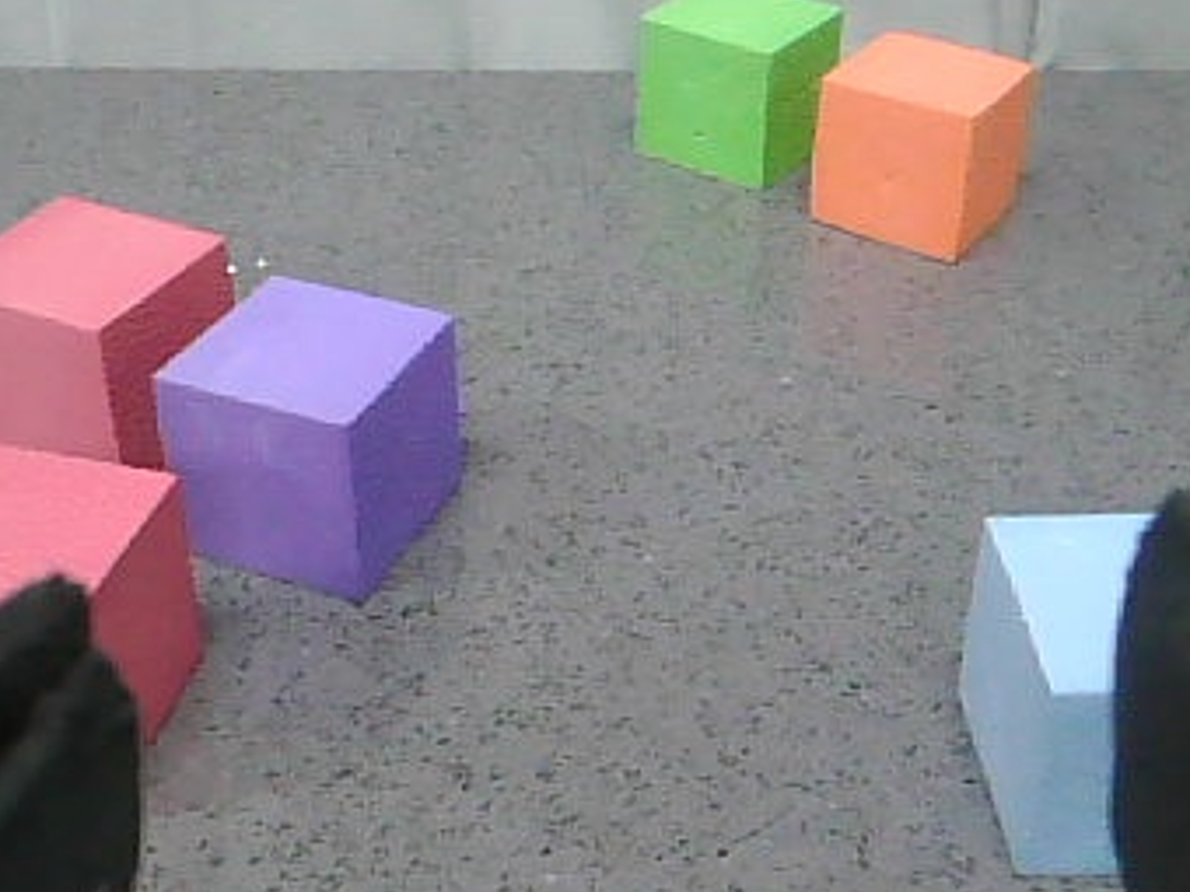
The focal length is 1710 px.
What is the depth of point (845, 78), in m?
0.631
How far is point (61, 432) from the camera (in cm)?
49.7
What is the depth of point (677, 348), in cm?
58.5
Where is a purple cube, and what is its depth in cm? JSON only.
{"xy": [316, 435], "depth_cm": 44.4}
